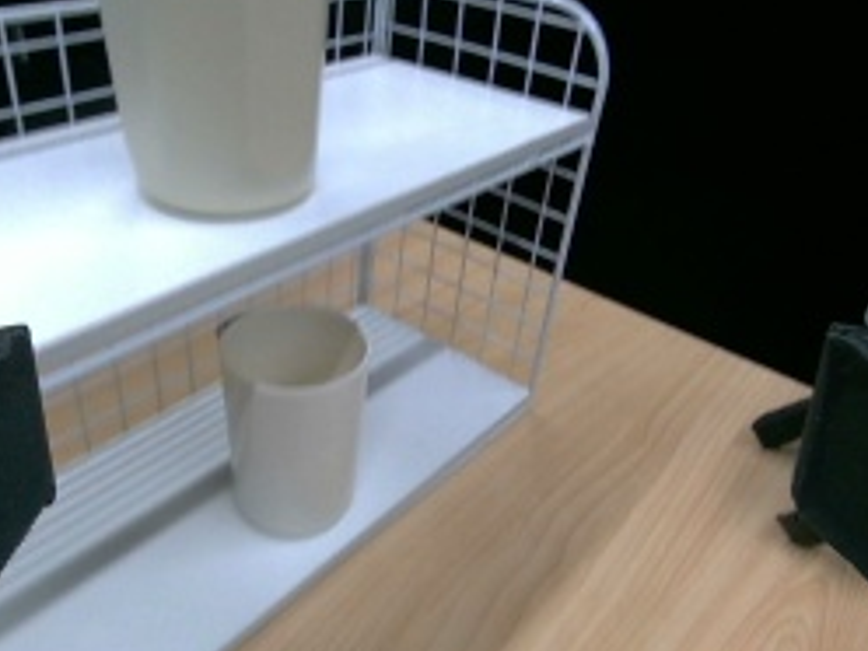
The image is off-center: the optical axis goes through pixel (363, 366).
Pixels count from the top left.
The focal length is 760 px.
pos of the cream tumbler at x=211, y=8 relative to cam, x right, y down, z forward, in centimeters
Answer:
(-4.7, -11.1, 23.5)
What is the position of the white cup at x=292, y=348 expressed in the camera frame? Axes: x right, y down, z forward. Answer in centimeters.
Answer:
(-3.6, -0.9, 38.5)
